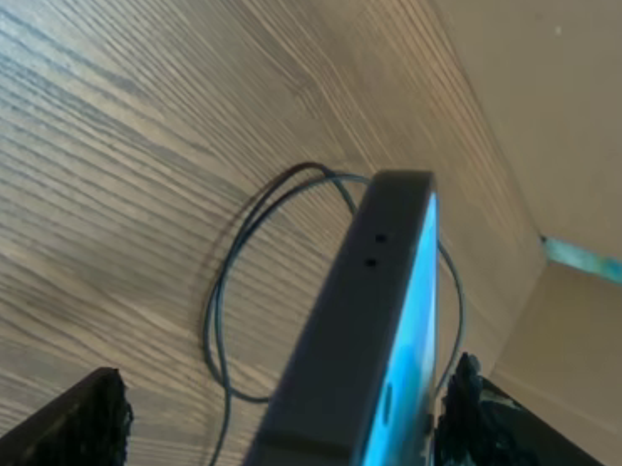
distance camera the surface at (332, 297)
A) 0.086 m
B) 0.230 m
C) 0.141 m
A
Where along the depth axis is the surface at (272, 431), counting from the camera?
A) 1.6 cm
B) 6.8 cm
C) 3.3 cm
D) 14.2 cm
B
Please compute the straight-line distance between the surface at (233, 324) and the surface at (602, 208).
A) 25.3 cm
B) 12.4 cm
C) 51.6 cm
C
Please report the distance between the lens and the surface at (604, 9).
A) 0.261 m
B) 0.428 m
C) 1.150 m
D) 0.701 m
B
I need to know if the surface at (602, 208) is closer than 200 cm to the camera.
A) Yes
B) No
A
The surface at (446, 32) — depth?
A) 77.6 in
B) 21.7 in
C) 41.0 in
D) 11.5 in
B
